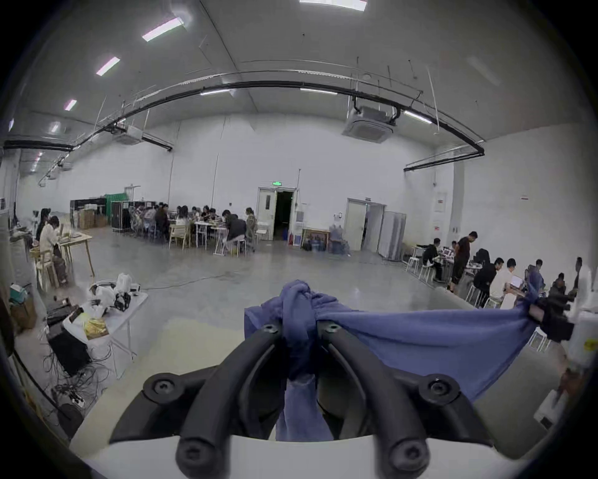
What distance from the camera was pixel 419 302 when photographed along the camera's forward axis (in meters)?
2.849

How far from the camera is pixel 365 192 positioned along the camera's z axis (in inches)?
254.66

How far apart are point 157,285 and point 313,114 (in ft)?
23.886

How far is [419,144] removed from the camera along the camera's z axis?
5940 millimetres

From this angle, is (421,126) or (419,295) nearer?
(419,295)

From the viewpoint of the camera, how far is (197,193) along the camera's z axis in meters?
6.470

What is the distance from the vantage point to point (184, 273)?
2.878 m

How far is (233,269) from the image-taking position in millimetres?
3561

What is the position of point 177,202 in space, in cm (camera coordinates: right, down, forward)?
(-533.1, -164.3, 651.1)

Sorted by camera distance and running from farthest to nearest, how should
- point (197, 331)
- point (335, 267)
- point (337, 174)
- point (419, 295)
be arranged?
point (337, 174)
point (335, 267)
point (419, 295)
point (197, 331)

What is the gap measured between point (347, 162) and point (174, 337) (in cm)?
705.3

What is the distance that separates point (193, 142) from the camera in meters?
6.056

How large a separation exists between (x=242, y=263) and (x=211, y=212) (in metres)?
2.574

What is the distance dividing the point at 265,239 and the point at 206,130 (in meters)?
5.450

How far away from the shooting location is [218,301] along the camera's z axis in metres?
2.266

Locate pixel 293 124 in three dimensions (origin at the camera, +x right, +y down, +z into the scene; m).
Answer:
(-0.219, -4.529, 6.026)

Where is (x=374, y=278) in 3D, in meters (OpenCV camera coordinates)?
(1.870, 0.963, 4.065)

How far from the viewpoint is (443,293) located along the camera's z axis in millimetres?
949

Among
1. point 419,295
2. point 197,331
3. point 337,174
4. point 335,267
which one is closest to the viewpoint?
point 197,331

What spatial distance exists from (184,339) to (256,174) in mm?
6404

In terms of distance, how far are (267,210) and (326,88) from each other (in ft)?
16.192

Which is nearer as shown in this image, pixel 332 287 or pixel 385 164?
pixel 332 287
